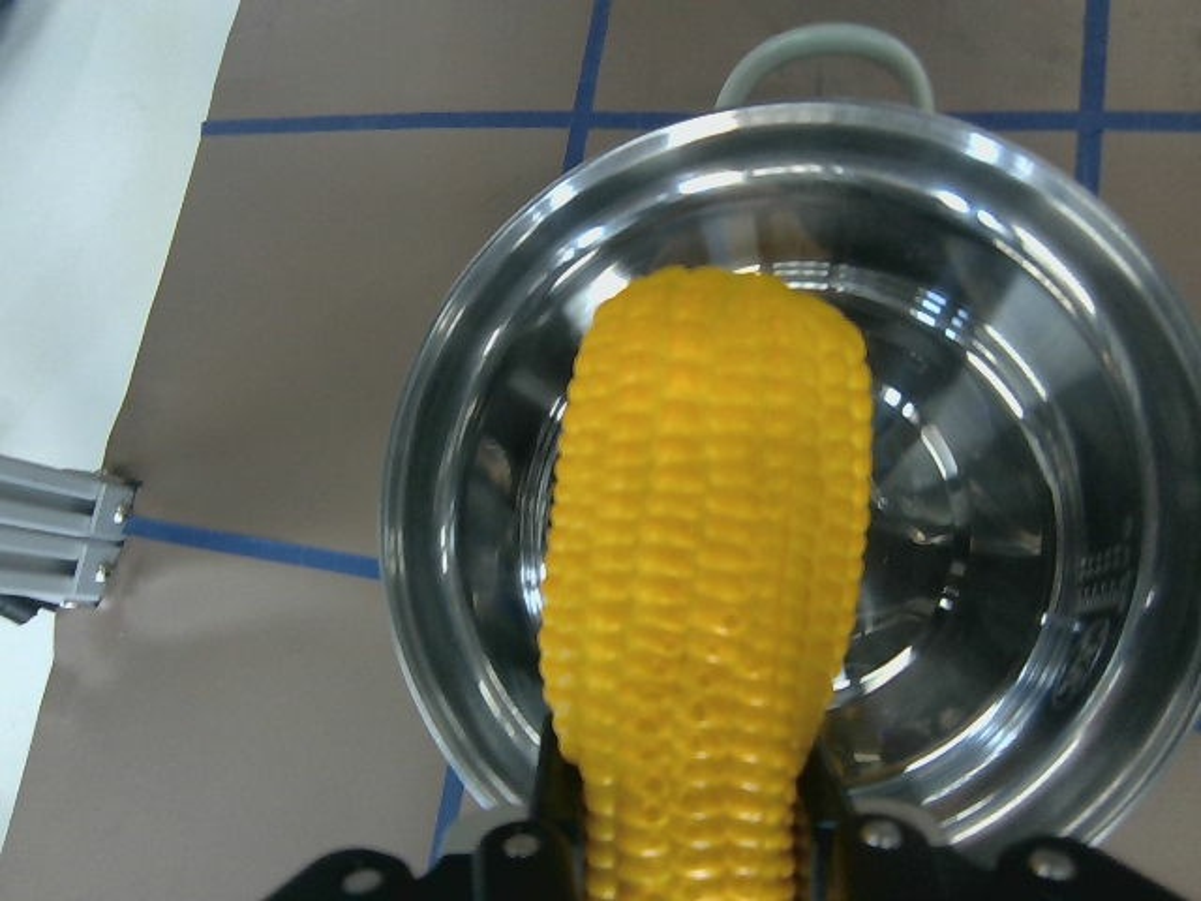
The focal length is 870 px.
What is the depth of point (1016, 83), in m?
0.392
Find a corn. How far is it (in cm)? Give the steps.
Position in the image: (715, 464)
Edges: (547, 573), (855, 605)
Size in pixels = sqrt((855 - 547)**2 + (605 - 573)**2) = 310 px
True size ~ 5.0 cm
Depth = focal length * true size / size in pixels = 870 * 5.0 / 310 = 14.0 cm
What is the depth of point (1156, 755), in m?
0.225
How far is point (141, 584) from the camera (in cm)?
45.0
